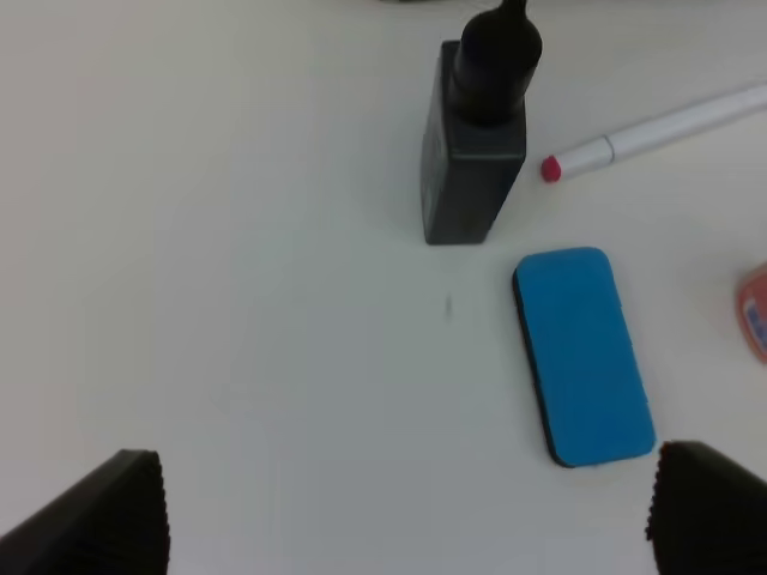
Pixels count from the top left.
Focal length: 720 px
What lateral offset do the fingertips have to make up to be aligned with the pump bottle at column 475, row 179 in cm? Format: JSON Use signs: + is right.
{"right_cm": 3.6}
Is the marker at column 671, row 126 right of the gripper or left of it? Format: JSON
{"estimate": "right"}
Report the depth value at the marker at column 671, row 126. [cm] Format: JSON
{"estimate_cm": 44.9}
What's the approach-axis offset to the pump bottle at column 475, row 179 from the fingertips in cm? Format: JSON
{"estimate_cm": 21.7}
